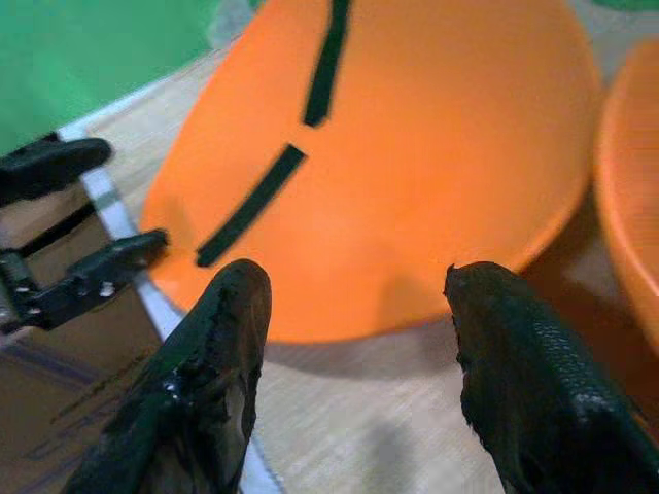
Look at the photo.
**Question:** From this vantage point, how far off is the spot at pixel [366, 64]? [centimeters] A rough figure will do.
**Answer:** 22 cm

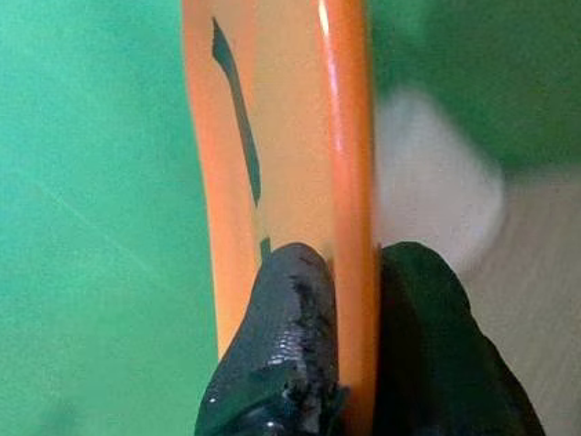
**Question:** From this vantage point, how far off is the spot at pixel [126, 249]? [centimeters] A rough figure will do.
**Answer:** 37 cm

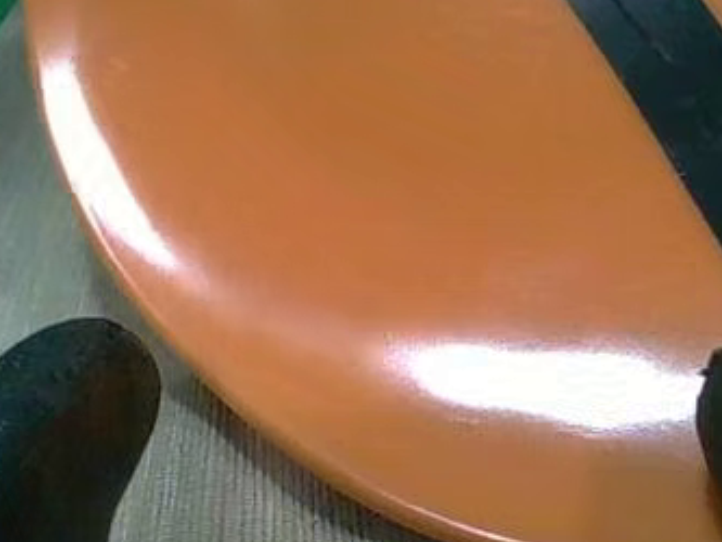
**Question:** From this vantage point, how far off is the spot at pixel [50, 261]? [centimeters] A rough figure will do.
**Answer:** 20 cm

